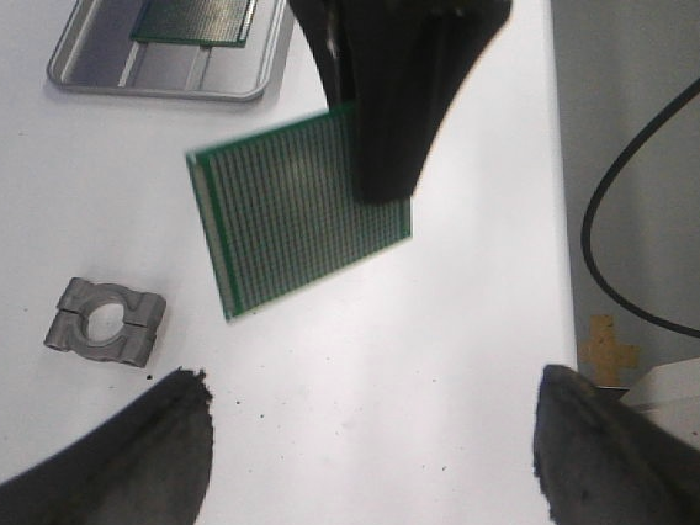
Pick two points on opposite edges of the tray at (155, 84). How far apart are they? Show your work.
True size ≈ 15.2 cm
Edge pixels: (56, 50), (286, 50)
Size in the image = 286 - 56 = 230 px
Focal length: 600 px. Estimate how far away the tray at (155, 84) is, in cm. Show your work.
Distance = focal length · true size / size in the image = 600 · 15.2 / 230 = 39.7 cm
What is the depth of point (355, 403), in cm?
29.9
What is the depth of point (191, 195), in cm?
36.1
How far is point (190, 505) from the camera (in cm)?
10.3
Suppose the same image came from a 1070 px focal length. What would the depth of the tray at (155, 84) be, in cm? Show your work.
Distance = focal length · true size / size in the image = 1070 · 15.2 / 230 = 70.7 cm
